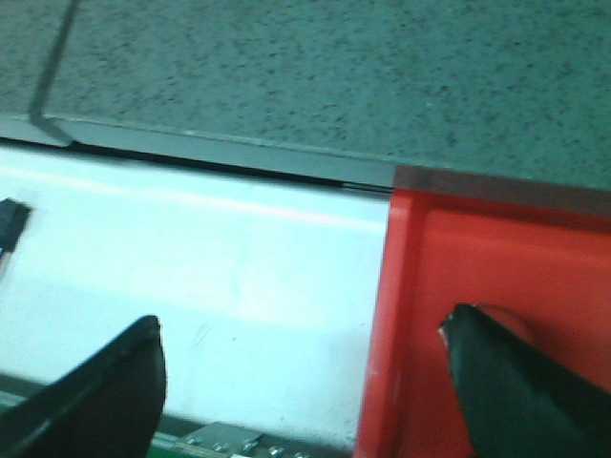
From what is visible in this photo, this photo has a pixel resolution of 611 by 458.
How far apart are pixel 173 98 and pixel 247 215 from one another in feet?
0.351

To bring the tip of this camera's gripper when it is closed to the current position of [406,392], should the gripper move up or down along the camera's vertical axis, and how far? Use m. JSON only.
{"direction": "down", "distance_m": 0.078}

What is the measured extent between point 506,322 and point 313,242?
0.472 feet

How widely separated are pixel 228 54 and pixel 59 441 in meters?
0.243

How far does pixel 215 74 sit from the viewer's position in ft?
0.898

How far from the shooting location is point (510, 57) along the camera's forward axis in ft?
0.810

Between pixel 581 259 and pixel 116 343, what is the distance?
0.300m

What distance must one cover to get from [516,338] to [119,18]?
29.5cm

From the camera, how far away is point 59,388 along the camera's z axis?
0.081 meters

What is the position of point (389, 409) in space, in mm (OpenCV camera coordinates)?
(51, 113, 278)

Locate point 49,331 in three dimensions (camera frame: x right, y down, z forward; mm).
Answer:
(-187, 84, 350)

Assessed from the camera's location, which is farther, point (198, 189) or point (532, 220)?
point (198, 189)

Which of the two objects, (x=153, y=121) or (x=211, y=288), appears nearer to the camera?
(x=153, y=121)

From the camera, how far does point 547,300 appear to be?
302 mm

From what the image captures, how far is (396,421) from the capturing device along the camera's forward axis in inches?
11.42

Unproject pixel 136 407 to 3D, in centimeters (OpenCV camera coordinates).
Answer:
(-3.4, 3.8, 9.6)

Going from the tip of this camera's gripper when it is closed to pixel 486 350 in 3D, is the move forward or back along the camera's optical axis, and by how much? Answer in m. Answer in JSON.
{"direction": "back", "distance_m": 0.022}

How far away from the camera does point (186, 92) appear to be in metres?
0.274

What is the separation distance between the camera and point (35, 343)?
349mm

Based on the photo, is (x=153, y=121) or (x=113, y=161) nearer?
(x=153, y=121)

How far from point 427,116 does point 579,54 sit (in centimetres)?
8.2

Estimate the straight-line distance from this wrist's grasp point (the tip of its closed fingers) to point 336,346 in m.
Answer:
0.206

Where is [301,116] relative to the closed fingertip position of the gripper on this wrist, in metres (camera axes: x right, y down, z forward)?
(-0.004, -0.087, 0.141)

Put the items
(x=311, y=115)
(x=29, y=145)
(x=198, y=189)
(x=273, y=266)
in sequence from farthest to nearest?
1. (x=29, y=145)
2. (x=198, y=189)
3. (x=273, y=266)
4. (x=311, y=115)

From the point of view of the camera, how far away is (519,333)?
226mm

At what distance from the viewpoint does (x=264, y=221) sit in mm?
346

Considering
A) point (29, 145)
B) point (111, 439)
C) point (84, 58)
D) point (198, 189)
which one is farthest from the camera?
point (29, 145)
